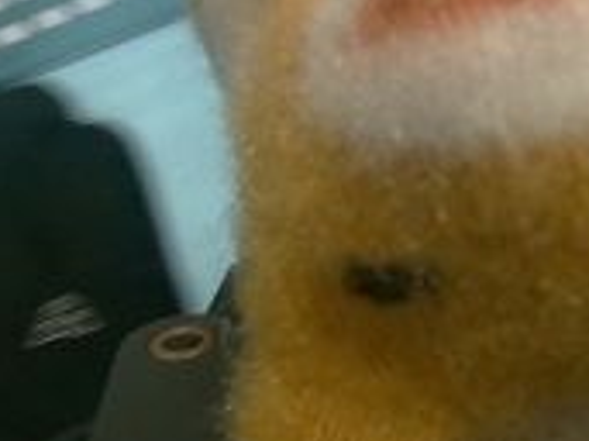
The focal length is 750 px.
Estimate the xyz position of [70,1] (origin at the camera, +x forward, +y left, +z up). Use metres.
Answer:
(0.283, 0.076, 0.076)

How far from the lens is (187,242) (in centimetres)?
26.6

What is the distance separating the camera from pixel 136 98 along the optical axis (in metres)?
0.290

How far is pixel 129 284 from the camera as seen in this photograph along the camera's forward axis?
236 mm

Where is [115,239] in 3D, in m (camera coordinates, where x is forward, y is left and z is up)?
(0.242, 0.053, -0.006)

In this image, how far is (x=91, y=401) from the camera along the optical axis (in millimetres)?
219

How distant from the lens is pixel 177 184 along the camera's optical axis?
10.81 inches

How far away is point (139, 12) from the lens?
0.964 ft

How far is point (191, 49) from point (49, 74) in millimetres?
53

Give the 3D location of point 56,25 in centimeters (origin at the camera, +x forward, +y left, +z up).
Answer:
(28.8, 8.2, 6.9)

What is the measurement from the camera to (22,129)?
26.2cm

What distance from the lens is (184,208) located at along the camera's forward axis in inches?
10.67

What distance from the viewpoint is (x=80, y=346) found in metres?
0.226
